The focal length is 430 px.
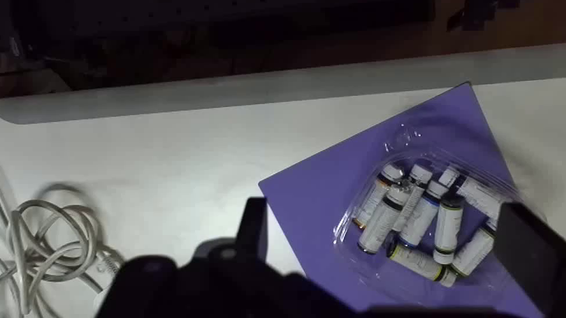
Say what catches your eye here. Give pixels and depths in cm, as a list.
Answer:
- purple sheet (307, 206): 49.9 cm

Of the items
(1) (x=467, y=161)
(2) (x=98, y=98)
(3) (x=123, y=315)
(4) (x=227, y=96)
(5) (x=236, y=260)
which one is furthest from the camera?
(2) (x=98, y=98)

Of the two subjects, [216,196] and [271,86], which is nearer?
[271,86]

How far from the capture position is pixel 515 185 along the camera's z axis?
1.483ft

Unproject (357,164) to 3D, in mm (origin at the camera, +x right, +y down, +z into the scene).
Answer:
(84, 6, 479)

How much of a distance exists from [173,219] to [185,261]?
0.057m

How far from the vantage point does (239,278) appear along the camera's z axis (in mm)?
104

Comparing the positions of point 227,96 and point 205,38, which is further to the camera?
point 205,38

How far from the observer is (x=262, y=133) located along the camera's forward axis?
0.495 meters

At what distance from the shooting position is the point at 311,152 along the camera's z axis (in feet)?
1.600

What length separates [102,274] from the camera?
22.36 inches

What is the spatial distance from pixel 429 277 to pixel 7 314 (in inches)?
22.64

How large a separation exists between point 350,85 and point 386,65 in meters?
0.044

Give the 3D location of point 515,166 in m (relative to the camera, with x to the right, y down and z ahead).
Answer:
(0.252, 0.009, 0.449)

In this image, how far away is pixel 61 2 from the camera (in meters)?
0.503

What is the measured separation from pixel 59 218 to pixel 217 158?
23.3 centimetres

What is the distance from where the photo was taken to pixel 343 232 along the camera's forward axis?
1.618 feet

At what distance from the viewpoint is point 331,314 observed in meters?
0.084
